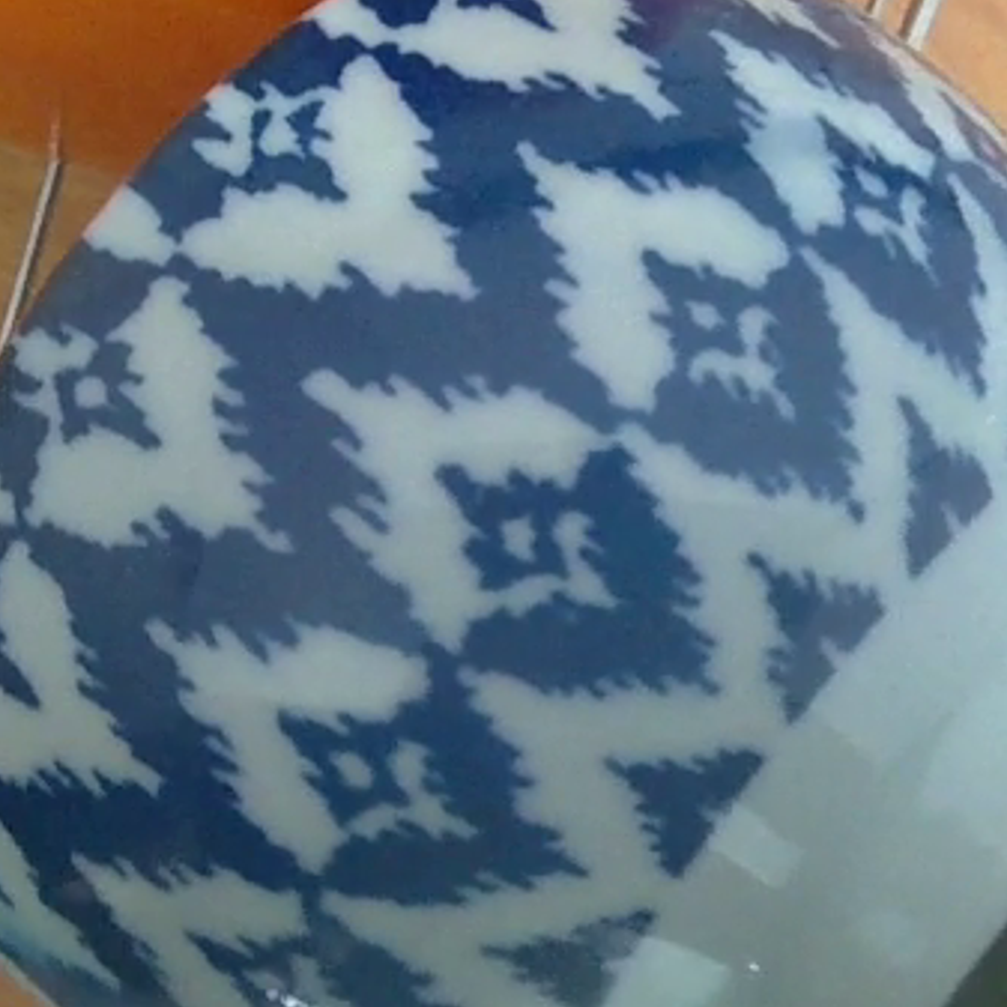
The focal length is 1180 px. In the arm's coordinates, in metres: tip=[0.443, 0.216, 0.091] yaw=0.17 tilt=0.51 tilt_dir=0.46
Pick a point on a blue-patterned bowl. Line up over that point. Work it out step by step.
Blue-patterned bowl: at (521, 649)
Where the gripper would land: (444, 906)
Gap right in the image ≈ -0.009 m (measured parallel to the ground, though from here the point appears right of the landing spot)
Gap up in the image ≈ 0.035 m
Image right, in the arm's axes = (cos(yaw), sin(yaw)) = (cos(0.17), sin(0.17)) = (0.986, 0.169)
Image up, in the arm's axes = (-sin(yaw), cos(yaw)) = (-0.169, 0.986)
Move = gap right × image right + gap up × image up = -0.009 × (0.986, 0.169) + 0.035 × (-0.169, 0.986) = (-0.015, 0.033) m
Goal = tip + move = (0.443, 0.216) + (-0.015, 0.033) = (0.428, 0.249) m
Length of the move = √((-0.015)² + 0.033²) = 0.036 m
Lined up before the move (within 0.02 m)? 0.036 ≥ 0.02, so no
